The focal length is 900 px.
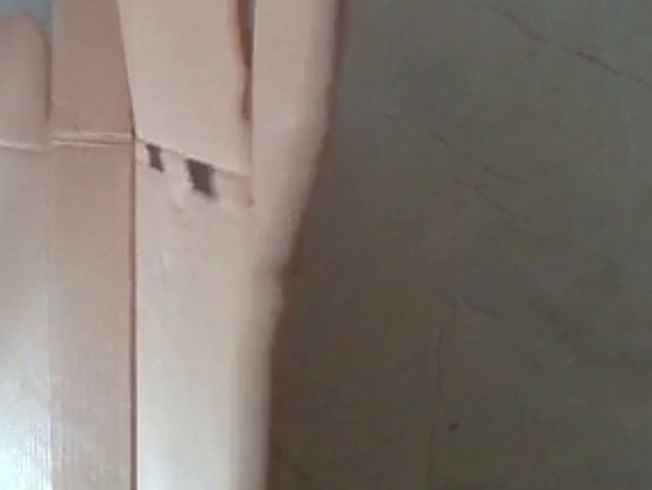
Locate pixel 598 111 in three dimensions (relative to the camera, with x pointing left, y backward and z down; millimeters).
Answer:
(-56, -195, -28)

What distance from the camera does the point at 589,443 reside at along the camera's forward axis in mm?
183

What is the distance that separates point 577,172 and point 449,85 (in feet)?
0.14

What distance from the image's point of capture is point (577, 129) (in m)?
0.20

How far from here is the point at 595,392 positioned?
0.18m

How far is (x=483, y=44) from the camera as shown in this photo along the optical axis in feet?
0.71

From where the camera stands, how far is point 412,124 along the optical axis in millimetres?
226

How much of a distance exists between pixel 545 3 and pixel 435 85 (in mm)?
32

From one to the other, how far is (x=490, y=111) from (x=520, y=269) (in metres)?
0.04

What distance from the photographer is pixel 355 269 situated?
0.752ft

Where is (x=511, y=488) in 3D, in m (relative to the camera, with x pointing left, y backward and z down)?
(-0.037, -0.191, 0.050)

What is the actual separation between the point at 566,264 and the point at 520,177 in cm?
2.3

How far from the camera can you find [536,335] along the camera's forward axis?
0.637ft

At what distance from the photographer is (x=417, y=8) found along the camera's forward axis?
0.23 meters

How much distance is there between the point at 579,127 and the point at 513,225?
0.081ft

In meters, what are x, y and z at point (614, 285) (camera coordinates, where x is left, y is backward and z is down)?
(-0.056, -0.186, 0.008)

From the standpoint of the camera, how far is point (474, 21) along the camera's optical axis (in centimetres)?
21.9
